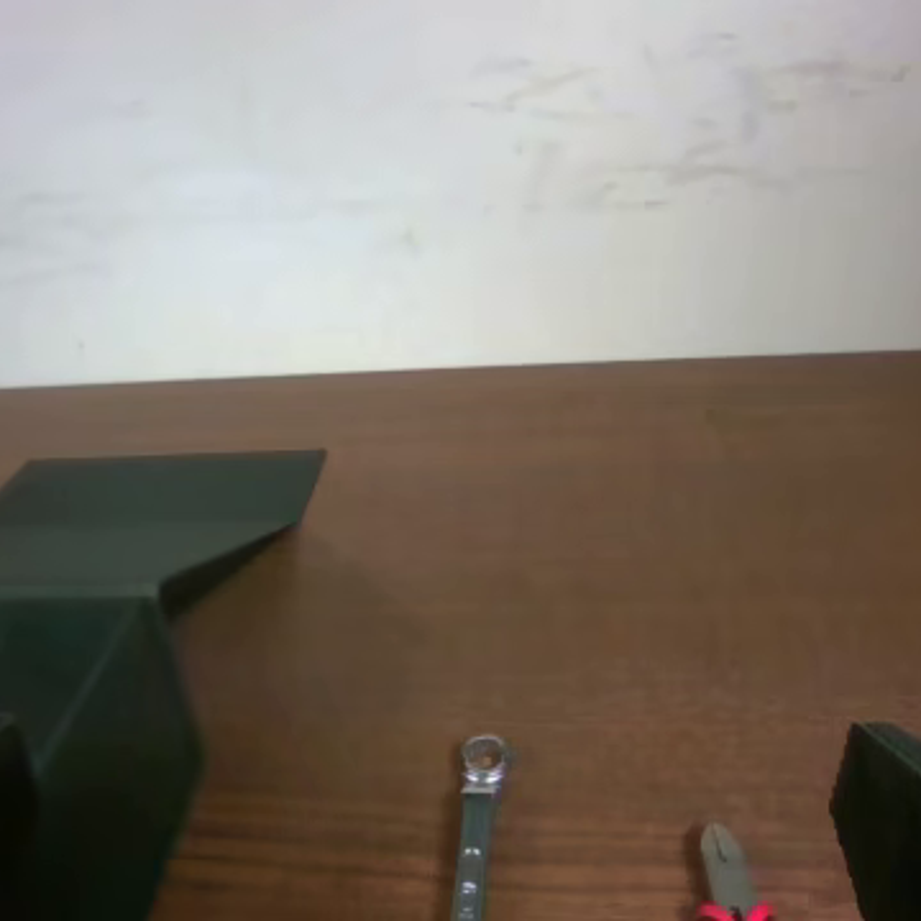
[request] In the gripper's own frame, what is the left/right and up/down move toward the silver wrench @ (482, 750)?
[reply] 19 mm to the right, then 173 mm down
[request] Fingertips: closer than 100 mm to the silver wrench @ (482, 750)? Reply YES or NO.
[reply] NO
